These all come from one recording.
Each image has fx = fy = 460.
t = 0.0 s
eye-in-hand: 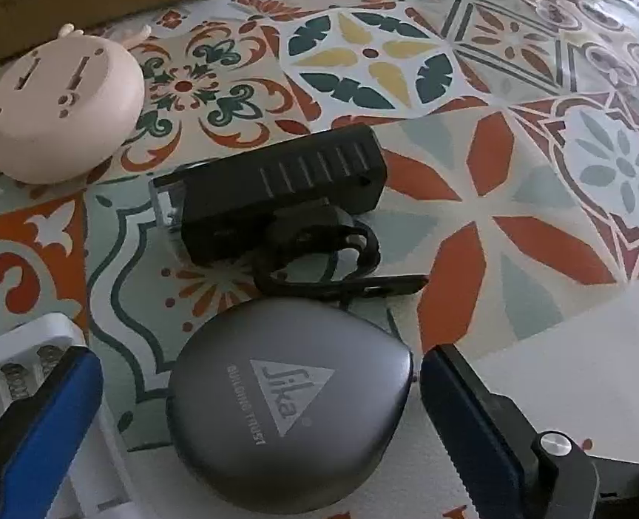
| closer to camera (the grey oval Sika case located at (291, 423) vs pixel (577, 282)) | grey oval Sika case located at (291, 423) |
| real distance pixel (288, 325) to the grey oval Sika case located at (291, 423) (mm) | 24 |
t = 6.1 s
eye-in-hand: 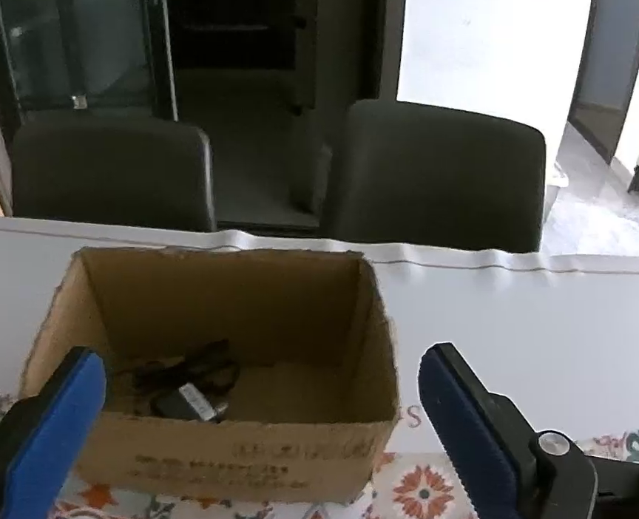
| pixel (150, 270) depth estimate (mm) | 344 |
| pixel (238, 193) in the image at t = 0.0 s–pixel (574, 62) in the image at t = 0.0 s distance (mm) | 216 |
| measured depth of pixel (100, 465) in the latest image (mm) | 284 |
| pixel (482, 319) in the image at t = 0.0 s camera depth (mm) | 136 |
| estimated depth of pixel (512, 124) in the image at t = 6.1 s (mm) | 704 |
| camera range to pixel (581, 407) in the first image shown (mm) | 121 |
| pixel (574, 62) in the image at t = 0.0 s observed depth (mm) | 216 |
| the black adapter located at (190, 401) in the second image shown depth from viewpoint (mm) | 359 |
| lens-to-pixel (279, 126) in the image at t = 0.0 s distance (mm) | 176 |
